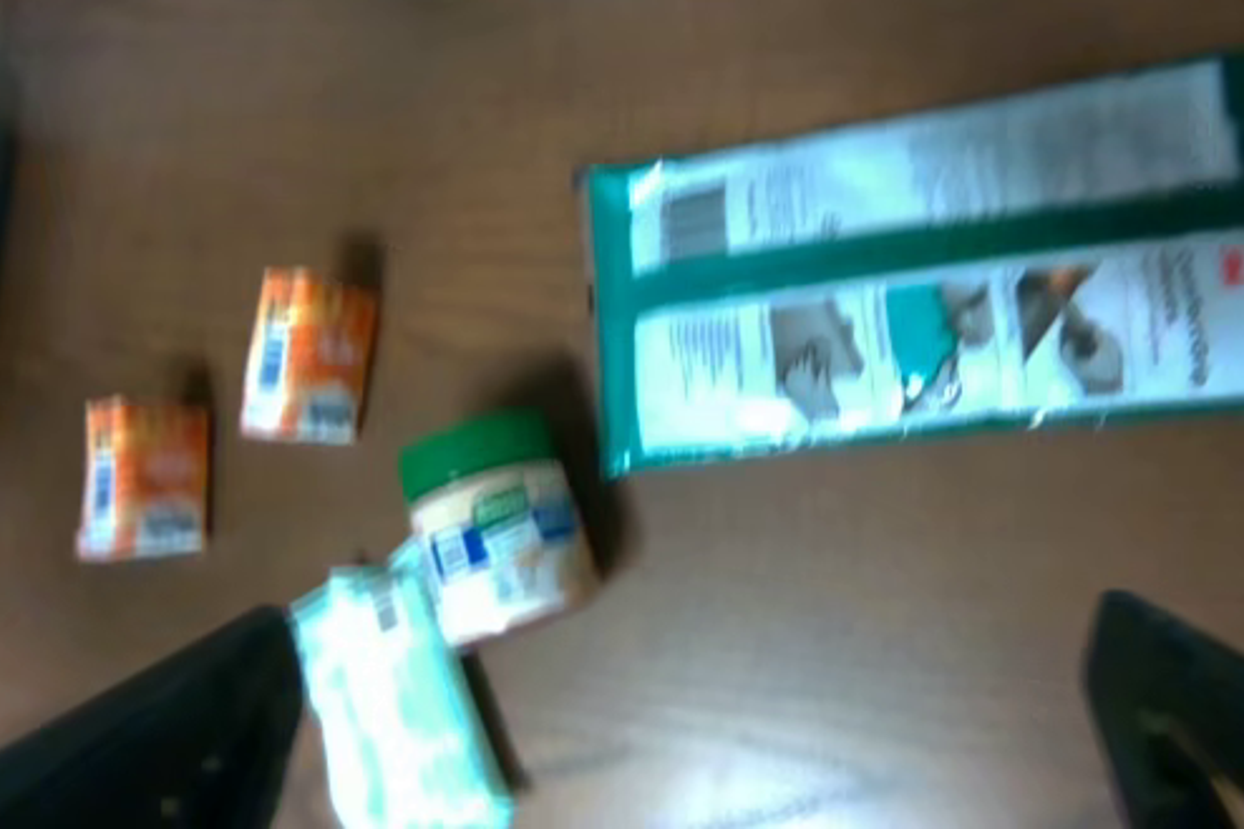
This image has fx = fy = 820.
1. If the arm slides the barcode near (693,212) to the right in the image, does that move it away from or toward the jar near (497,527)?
away from
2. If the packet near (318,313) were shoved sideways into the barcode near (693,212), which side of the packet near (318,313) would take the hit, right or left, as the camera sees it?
right
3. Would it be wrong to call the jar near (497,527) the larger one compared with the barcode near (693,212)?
no
